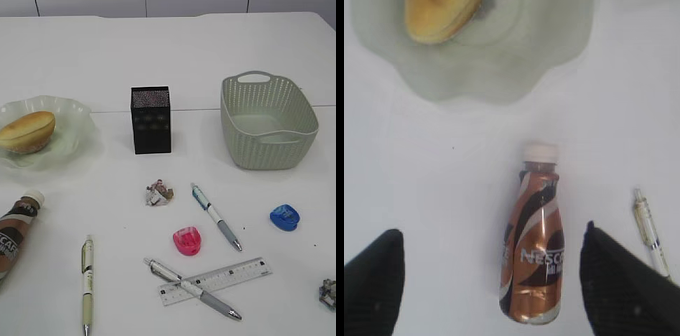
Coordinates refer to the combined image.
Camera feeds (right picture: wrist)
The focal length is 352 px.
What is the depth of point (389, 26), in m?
0.31
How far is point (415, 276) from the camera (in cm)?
36.5
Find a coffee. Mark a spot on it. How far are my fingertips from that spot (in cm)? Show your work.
Where the fingertips would meet: pixel (492, 253), depth ~ 12.0 cm
Coffee: pixel (535, 245), depth ~ 31.0 cm
Forward = object depth - fingertip depth = 31.0 - 12.0 = 19.0 cm
Right of the fingertips ~ 4.2 cm
Down from the fingertips ~ 4.3 cm
Straight-line distance = sqrt(forward**2 + right**2 + down**2) = sqrt(19.0**2 + 4.2**2 + 4.3**2) = 19.9 cm
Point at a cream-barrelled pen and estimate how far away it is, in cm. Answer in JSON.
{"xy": [651, 232], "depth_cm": 35.9}
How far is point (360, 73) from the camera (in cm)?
35.1
